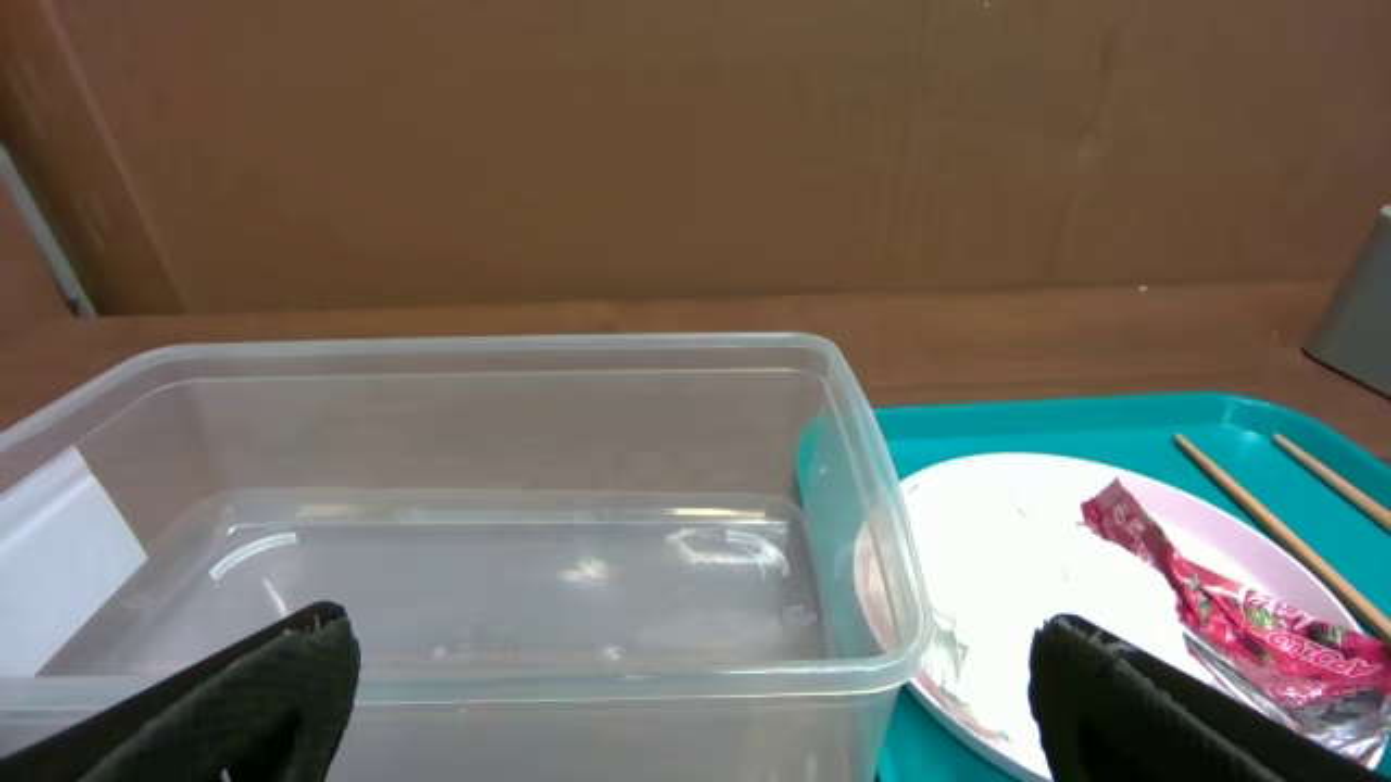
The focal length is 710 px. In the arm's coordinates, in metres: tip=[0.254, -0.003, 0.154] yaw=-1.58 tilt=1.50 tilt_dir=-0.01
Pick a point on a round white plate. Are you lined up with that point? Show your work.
Round white plate: at (1046, 481)
Spot straight below the gripper: below the image
Gap right in the image ~ 0.180 m
Gap up in the image ~ 0.227 m
Image right, in the arm's axes = (cos(yaw), sin(yaw)) = (cos(-1.58), sin(-1.58)) = (-0.009, -1.000)
Image up, in the arm's axes = (-sin(yaw), cos(yaw)) = (1.000, -0.009)
Move = gap right * image right + gap up * image up = 0.180 * (-0.009, -1.000) + 0.227 * (1.000, -0.009) = (0.225, -0.182) m
New position = tip + move = (0.254, -0.003) + (0.225, -0.182) = (0.479, -0.185) m
Distance to move = sqrt(0.225**2 + (-0.182)**2) = 0.289 m
Lined up (within 0.02 m)? 0.289 >= 0.02, so no
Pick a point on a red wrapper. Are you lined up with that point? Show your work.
Red wrapper: at (1316, 665)
Spot straight below the gripper: below the image
Gap right in the image ~ 0.218 m
Gap up in the image ~ 0.100 m
Image right, in the arm's axes = (cos(yaw), sin(yaw)) = (cos(-1.58), sin(-1.58)) = (-0.009, -1.000)
Image up, in the arm's axes = (-sin(yaw), cos(yaw)) = (1.000, -0.009)
Move = gap right * image right + gap up * image up = 0.218 * (-0.009, -1.000) + 0.100 * (1.000, -0.009) = (0.098, -0.219) m
New position = tip + move = (0.254, -0.003) + (0.098, -0.219) = (0.352, -0.222) m
Distance to move = sqrt(0.098**2 + (-0.219)**2) = 0.240 m
Lined up (within 0.02 m)? 0.240 >= 0.02, so no
